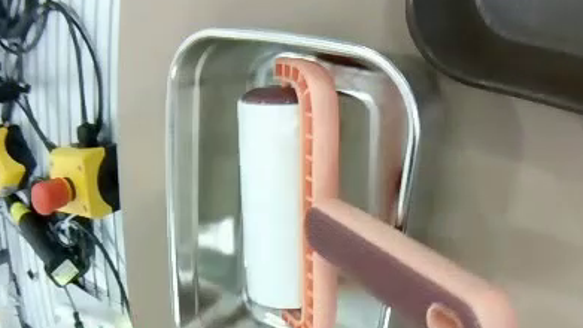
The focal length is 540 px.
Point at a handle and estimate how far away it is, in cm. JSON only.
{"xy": [449, 303], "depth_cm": 15.1}
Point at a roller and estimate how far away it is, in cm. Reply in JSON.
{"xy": [303, 236], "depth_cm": 24.1}
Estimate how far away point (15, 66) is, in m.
0.645
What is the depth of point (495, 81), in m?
0.193
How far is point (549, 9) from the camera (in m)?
0.193
